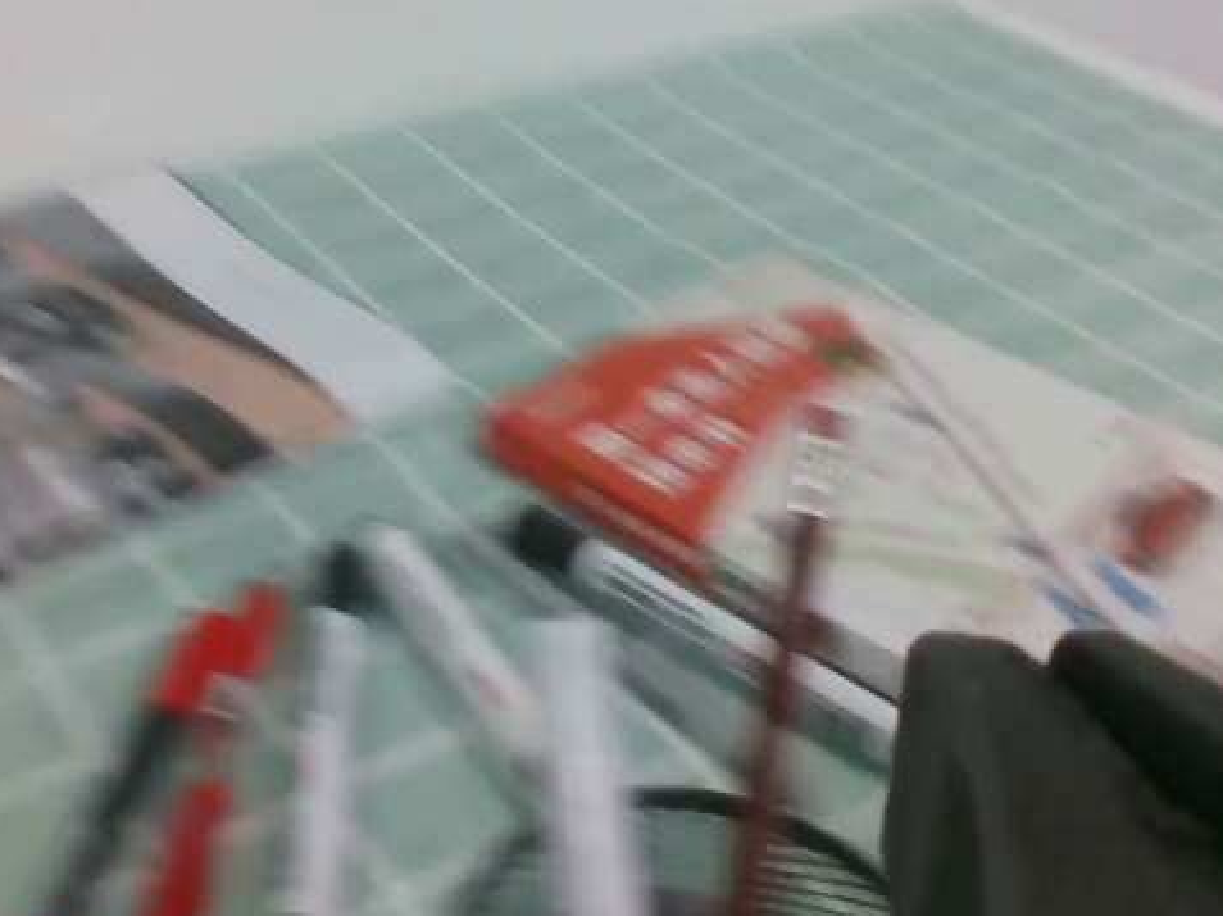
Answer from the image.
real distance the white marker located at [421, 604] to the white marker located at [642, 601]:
6.9 cm
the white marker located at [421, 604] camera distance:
46.8 cm
